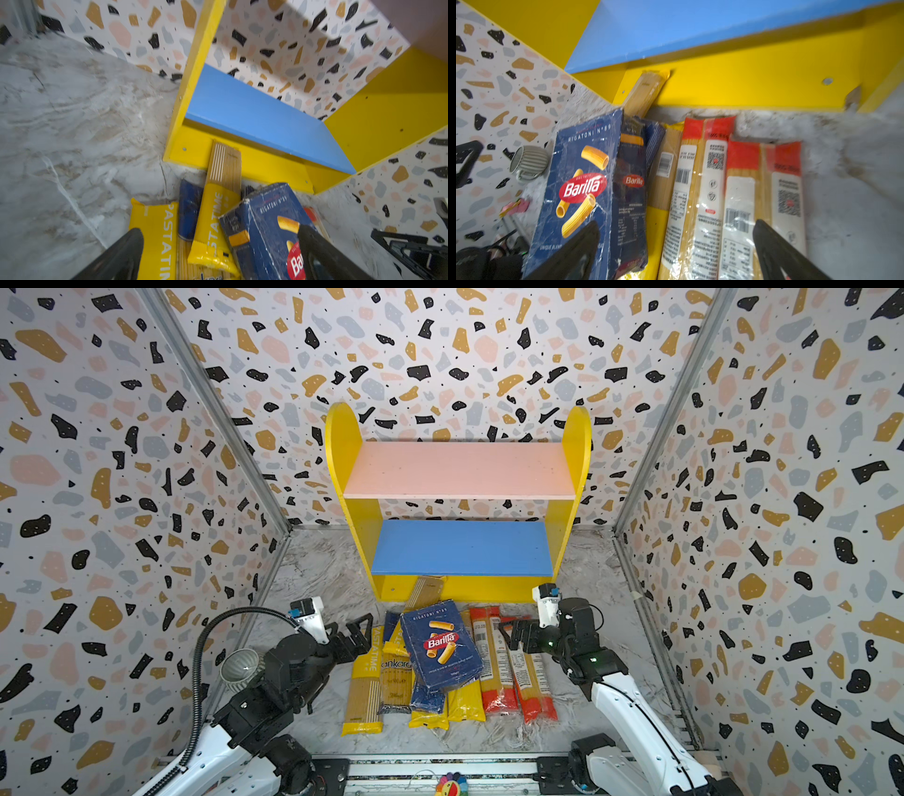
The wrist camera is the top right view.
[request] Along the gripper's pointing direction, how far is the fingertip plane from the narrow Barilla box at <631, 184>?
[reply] About 99 mm.
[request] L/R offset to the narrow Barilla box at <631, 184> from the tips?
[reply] Close to 57 mm left.
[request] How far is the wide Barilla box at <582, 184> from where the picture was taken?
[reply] I'd say 219 mm.
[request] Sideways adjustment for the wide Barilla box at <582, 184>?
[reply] Probably 129 mm left.
